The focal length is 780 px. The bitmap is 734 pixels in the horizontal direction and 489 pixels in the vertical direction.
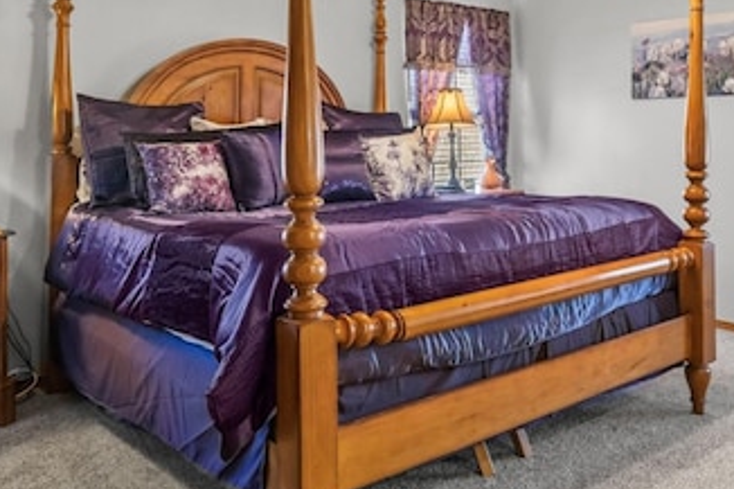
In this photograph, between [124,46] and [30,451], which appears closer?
[30,451]

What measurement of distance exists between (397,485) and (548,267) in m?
0.88

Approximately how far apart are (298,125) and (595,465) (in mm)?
1620

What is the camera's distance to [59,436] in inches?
125

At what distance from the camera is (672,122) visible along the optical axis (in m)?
4.65

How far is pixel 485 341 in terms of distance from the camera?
2463 mm

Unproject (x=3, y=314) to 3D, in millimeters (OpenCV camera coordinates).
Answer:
(-1430, 262, 3245)

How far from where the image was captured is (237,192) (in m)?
3.42

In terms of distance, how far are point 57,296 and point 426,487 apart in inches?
77.6

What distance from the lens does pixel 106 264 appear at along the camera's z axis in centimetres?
306

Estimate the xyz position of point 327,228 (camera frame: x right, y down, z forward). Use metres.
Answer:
(-0.12, -0.05, 2.43)

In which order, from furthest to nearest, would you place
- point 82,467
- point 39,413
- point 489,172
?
1. point 489,172
2. point 39,413
3. point 82,467

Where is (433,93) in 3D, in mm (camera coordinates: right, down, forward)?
(443, -1001, 5064)

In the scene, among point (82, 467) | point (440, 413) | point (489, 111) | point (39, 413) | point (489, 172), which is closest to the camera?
point (440, 413)

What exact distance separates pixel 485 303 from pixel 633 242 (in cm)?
97

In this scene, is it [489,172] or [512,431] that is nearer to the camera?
[512,431]

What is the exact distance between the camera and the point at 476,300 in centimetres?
237

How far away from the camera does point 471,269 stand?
2447mm

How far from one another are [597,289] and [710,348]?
2.59 ft

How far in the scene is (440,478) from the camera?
8.80ft

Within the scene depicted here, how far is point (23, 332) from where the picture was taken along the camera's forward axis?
375cm

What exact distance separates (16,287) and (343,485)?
2.26m

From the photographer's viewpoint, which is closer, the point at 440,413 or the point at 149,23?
the point at 440,413
